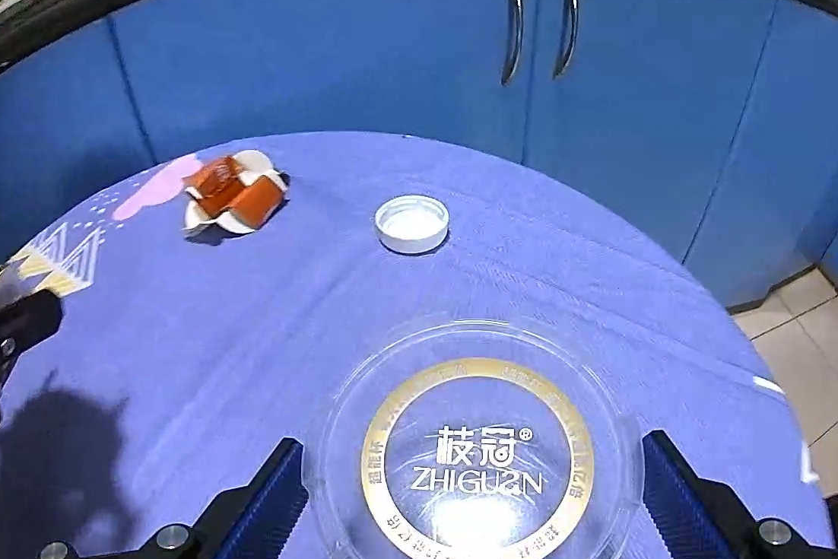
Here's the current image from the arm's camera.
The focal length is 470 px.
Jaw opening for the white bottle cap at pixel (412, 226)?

roughly 4.0 cm

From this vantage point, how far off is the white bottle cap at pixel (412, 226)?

It's 24.7 cm away.

